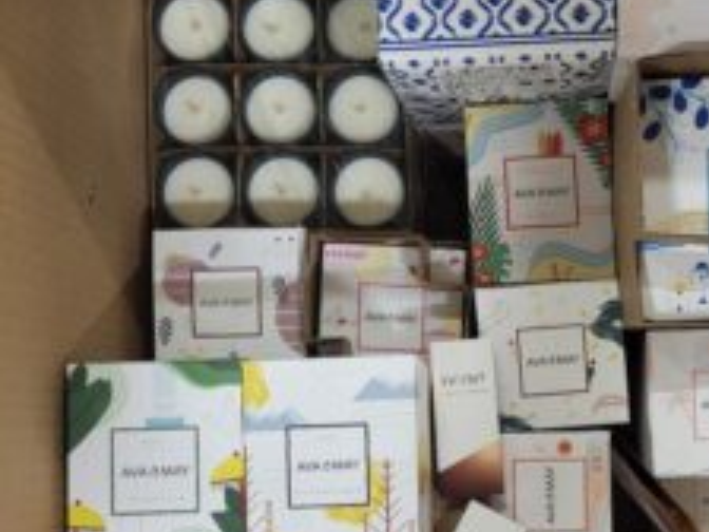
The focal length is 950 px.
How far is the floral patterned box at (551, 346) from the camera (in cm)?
56.6
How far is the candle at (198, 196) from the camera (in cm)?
58.4
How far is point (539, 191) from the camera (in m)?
0.53
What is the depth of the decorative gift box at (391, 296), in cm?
59.6
